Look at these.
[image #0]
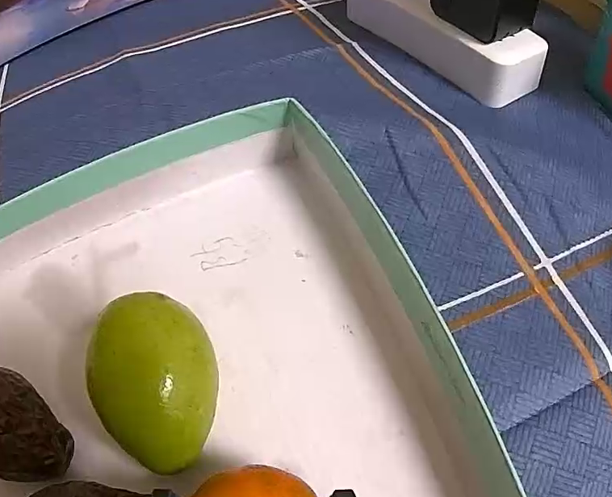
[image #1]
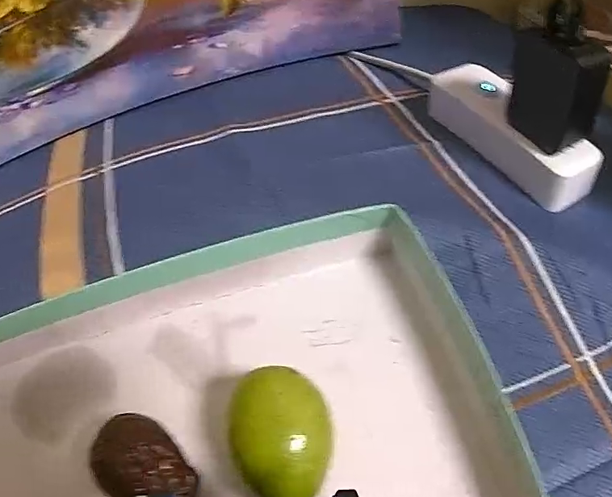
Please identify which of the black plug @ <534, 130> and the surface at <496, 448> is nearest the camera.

the surface at <496, 448>

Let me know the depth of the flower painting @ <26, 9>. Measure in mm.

293 millimetres

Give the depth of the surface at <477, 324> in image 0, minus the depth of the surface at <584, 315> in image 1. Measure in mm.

-52 millimetres

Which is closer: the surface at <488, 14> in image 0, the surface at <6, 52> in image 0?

the surface at <488, 14> in image 0

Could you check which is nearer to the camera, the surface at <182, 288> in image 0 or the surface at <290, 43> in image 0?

the surface at <182, 288> in image 0

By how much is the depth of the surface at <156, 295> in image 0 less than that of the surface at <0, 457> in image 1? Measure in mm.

47 millimetres

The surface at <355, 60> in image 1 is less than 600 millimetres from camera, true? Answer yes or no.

yes

